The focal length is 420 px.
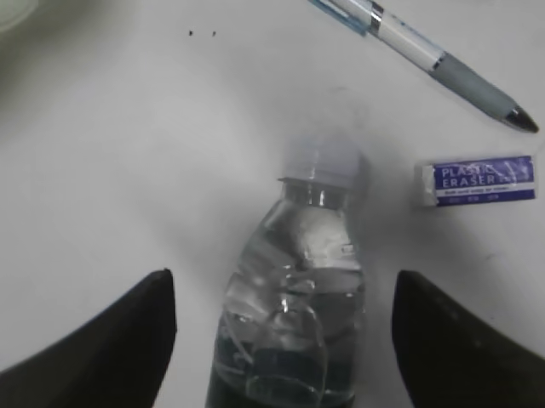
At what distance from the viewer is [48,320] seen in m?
0.21

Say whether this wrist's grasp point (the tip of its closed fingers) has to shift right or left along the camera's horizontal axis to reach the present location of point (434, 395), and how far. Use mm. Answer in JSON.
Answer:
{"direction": "right", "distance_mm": 32}

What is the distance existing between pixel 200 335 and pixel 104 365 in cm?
12.9

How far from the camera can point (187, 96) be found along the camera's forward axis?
197 millimetres

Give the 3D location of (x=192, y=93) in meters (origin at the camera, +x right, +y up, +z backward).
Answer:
(-0.038, 0.044, -0.197)

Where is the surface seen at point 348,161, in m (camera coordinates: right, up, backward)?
(0.035, 0.012, -0.193)

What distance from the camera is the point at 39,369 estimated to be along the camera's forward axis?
0.235 feet

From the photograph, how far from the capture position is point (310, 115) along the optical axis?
0.19m

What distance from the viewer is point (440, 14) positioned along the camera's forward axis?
188mm

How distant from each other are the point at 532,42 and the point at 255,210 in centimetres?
14.4

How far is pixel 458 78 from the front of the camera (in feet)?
0.62

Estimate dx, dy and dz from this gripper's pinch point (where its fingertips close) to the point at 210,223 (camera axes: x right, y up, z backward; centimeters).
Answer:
(-3.2, 1.9, -7.8)

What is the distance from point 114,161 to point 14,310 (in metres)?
0.09

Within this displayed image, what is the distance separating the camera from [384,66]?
0.625 ft

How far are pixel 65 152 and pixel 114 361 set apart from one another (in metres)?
0.15

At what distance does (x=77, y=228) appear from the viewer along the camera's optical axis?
0.665ft

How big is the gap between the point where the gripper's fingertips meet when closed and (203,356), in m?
0.10

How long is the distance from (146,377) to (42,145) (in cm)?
14.6

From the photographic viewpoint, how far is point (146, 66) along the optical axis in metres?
0.20

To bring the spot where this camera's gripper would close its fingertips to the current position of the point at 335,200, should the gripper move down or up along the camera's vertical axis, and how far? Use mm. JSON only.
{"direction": "up", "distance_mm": 30}

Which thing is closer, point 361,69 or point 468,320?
point 468,320

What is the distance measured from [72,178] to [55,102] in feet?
0.12

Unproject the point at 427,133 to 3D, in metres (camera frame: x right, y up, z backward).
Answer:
(0.070, 0.024, -0.190)

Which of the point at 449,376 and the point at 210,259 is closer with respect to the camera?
the point at 449,376
